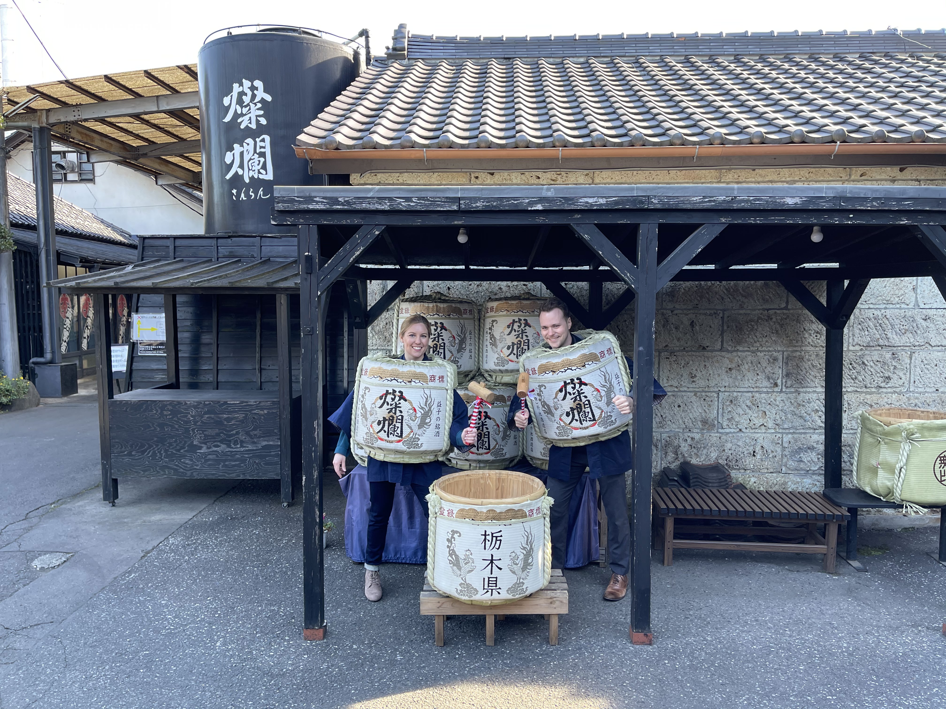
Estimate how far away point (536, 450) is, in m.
4.40
